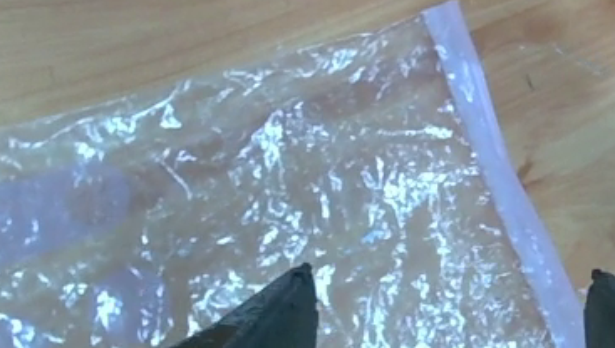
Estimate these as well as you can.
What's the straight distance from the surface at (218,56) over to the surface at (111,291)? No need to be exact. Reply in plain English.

About 96 mm, straight-line.

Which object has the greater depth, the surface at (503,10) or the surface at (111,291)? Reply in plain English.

The surface at (503,10) sits farther back.

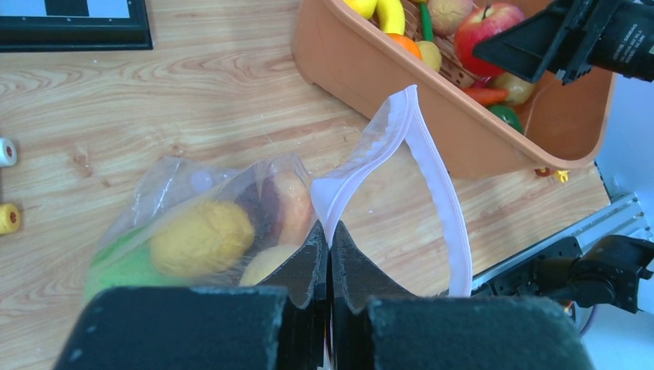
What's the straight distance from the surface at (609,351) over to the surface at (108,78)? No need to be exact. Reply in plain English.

About 817 mm, straight-line.

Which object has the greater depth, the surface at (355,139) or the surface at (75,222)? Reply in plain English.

The surface at (355,139) sits farther back.

